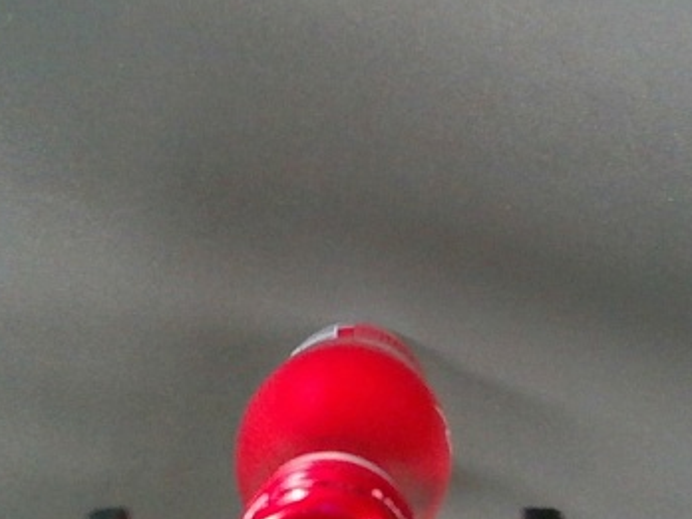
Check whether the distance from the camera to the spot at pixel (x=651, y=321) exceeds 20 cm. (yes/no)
yes
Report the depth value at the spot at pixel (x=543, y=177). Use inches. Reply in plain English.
The range from the camera to the spot at pixel (x=543, y=177) is 11.5 in.
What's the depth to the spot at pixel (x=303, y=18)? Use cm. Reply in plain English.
The distance between the lens and the spot at pixel (x=303, y=18) is 29.5 cm.
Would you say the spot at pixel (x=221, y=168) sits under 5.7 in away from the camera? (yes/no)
no
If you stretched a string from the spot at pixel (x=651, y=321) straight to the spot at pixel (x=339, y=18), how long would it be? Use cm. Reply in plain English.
The spot at pixel (x=651, y=321) and the spot at pixel (x=339, y=18) are 16.7 cm apart.
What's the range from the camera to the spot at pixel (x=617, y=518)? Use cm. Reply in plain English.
Relative to the camera, the spot at pixel (x=617, y=518) sits at a depth of 28.8 cm.
